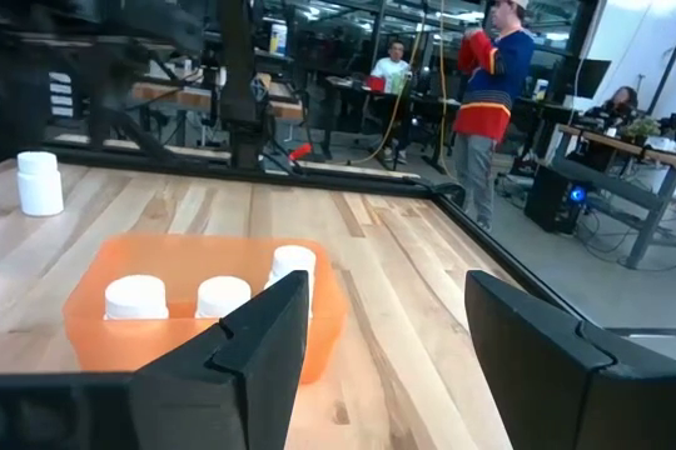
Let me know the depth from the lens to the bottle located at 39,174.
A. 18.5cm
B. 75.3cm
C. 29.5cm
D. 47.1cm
D. 47.1cm
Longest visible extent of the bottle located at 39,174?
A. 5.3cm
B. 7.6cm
B. 7.6cm
